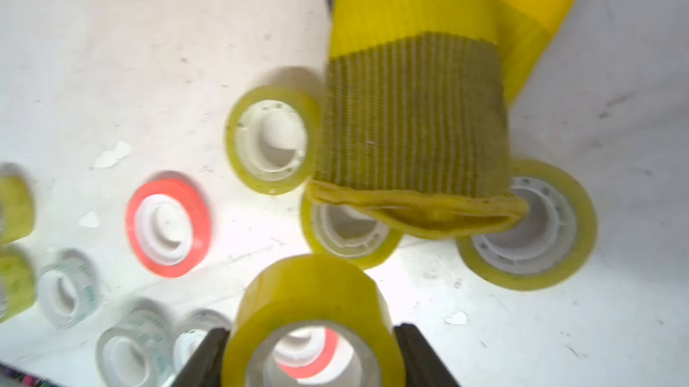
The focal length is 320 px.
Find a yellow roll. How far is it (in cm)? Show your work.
Position in the image: (310, 289)
Opposite edges: (224, 354), (400, 352)
Span in the image = √((400 - 224)² + (354 - 352)²) = 176 px
True span ≈ 4.2 cm
Distance = focal length · true span / span in the image = 320 · 4.2 / 176 = 7.6 cm
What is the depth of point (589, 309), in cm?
13.6
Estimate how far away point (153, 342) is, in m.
0.192
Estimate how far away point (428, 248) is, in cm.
15.2
